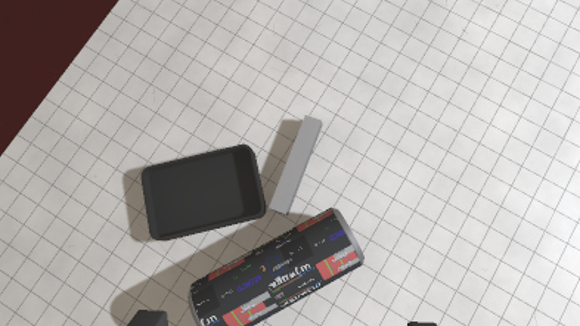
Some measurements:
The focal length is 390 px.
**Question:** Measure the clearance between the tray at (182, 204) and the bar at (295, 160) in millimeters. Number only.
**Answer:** 4

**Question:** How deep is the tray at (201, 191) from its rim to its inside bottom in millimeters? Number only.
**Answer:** 11

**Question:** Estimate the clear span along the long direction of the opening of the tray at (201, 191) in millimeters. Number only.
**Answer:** 97

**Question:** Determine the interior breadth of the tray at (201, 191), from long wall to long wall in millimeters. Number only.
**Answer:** 63

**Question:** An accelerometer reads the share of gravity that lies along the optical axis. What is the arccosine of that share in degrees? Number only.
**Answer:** 15

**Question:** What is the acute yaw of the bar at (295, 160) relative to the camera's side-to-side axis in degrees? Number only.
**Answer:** 69

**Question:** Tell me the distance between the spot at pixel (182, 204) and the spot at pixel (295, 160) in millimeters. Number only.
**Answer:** 110

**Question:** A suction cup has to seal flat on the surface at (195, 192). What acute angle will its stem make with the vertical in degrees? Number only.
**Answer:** 0

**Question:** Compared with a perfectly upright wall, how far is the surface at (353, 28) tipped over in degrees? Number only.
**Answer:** 90

